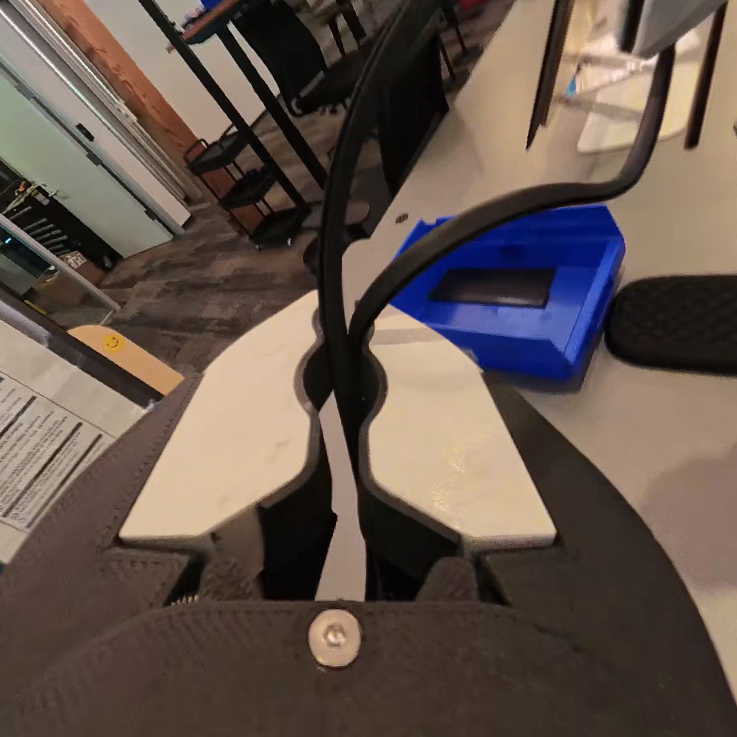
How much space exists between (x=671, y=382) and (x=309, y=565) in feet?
1.509

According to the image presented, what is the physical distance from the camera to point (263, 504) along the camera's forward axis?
0.069 m

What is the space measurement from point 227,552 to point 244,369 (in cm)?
4.1

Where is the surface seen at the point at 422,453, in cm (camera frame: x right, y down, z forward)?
(0.9, 1.4, 7.9)

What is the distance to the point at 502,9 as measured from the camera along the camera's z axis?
130.60 inches

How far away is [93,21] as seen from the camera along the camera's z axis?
7.403 ft

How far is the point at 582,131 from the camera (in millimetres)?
857

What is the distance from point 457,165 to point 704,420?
0.786 metres

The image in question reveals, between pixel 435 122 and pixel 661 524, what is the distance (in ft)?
4.478

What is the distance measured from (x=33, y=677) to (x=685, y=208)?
762mm

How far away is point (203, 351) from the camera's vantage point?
253.3 centimetres

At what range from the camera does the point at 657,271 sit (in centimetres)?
57.0

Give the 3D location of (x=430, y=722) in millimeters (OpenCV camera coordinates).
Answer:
(6, 34, 47)

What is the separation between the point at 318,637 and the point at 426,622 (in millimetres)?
12

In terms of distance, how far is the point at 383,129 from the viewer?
1.078 meters

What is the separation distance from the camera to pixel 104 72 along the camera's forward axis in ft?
7.818

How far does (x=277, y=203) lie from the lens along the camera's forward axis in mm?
3339

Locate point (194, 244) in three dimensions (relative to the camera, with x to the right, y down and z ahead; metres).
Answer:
(-1.562, -1.120, 3.785)
